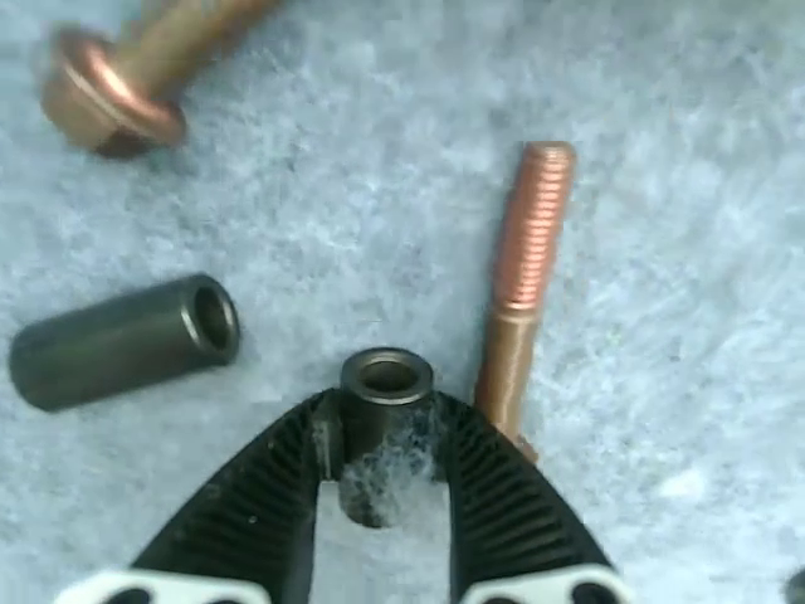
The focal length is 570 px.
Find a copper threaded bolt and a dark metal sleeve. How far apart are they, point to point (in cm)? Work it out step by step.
Copper threaded bolt: pixel (532, 225), depth ≈ 9.2 cm
Dark metal sleeve: pixel (169, 330), depth ≈ 8.6 cm
Difference in the image plane ≈ 5.9 cm
Depth difference = 9.2 − 8.6 = 0.6 cm
Distance = √(difference in the image plane² + depth difference²) = √(5.9² + 0.6²) = 5.9 cm
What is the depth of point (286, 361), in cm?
11.0
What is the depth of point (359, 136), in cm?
8.6
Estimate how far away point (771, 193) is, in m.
0.095
